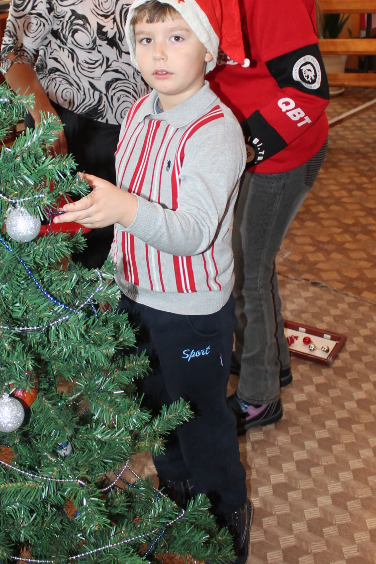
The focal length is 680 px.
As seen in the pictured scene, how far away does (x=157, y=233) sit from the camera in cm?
95

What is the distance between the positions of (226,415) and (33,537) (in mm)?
454

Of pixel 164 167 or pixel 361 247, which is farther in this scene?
pixel 361 247

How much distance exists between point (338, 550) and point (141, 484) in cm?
66

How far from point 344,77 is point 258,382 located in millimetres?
2777

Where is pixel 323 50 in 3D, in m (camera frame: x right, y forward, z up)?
(0.77, 3.85, 1.32)

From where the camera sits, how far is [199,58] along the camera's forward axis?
106 cm

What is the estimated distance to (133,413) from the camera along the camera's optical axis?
3.15ft

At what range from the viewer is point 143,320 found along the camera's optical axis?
1241 millimetres

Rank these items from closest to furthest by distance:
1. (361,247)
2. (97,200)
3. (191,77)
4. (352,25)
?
1. (97,200)
2. (191,77)
3. (361,247)
4. (352,25)

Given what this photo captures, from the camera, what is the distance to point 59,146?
172cm

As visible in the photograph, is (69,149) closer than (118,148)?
No

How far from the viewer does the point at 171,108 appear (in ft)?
3.67

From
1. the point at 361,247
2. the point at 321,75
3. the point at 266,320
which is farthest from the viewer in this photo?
the point at 361,247

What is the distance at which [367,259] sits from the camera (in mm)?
2865

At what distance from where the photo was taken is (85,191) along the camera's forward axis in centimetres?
86

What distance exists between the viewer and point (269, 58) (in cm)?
137

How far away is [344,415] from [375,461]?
0.18 metres

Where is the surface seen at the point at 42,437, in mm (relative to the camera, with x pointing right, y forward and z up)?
(-208, 987, -220)

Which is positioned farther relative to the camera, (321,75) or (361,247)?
(361,247)

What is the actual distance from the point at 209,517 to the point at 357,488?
716 millimetres

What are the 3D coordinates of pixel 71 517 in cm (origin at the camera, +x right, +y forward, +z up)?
(-18, 108, -36)

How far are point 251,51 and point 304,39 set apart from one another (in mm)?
108
